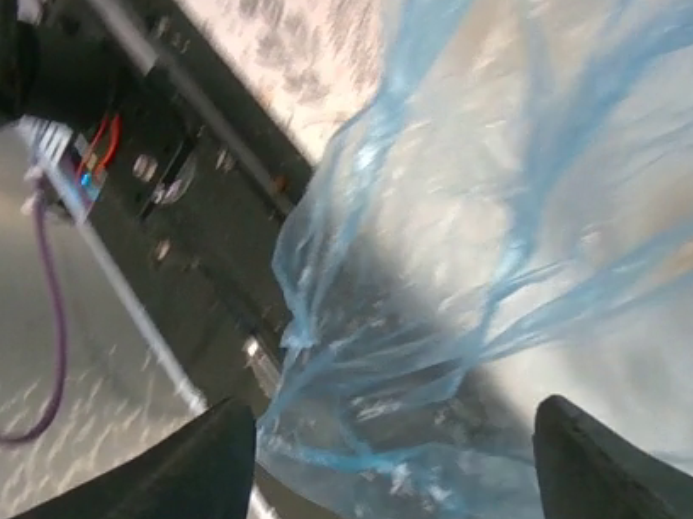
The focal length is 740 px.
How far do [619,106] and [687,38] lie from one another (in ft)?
0.120

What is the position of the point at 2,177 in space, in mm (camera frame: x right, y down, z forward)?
(-275, -65, 615)

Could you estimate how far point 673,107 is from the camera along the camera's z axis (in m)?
0.299

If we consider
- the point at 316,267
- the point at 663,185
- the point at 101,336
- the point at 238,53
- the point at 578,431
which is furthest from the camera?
the point at 101,336

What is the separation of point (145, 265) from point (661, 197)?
0.327 meters

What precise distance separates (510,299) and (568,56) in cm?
11.2

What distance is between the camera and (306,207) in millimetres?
415

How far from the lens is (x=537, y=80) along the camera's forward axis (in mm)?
337

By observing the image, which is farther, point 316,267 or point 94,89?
point 94,89

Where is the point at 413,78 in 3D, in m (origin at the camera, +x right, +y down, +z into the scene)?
(0.035, -0.091, 0.378)

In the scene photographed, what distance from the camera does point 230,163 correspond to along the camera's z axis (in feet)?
1.488

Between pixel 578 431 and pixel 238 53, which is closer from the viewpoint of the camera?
pixel 578 431

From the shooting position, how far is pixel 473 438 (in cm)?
34.1

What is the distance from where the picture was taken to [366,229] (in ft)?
1.279

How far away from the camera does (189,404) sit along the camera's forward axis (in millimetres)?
459

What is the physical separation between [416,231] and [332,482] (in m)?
0.140

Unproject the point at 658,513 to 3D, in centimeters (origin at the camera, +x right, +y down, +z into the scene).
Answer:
(3.6, 2.9, 8.0)

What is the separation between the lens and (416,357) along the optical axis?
0.363 meters

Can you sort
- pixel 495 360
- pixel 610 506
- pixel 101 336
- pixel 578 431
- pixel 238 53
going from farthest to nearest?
pixel 101 336, pixel 238 53, pixel 495 360, pixel 578 431, pixel 610 506

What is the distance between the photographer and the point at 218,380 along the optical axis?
443 millimetres

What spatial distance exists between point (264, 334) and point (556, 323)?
175mm

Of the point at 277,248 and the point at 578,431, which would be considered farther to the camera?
the point at 277,248

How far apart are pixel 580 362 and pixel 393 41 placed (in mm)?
190
